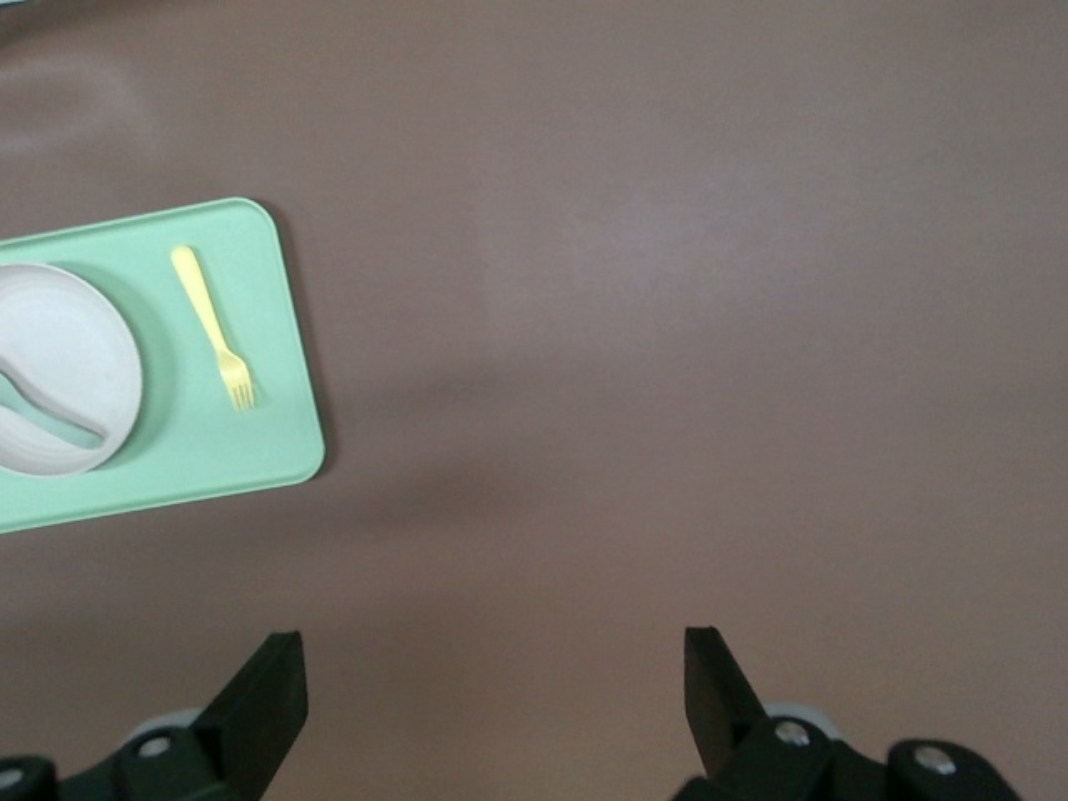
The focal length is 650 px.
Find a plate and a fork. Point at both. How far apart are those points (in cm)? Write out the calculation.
Plate: pixel (69, 349), depth ≈ 60.1 cm
Fork: pixel (236, 374), depth ≈ 60.0 cm
Offset across the image ≈ 16.1 cm
Depth offset = 60.1 - 60.0 = 0.1 cm
Total distance = √(offset across the image² + depth offset²) = √(16.1² + 0.1²) = 16.1 cm
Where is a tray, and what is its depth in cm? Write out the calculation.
Pixel: (194, 449)
Edge pixels: (117, 220), (165, 505)
Size in the image = √((165 - 117)² + (505 - 220)²) = 289 px
Physical size ≈ 27.0 cm
Distance from the camera = focal length · physical size / size in the image = 650 · 27.0 / 289 = 60.7 cm
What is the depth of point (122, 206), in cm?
58.4
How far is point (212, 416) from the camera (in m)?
0.609
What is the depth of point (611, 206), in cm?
57.1
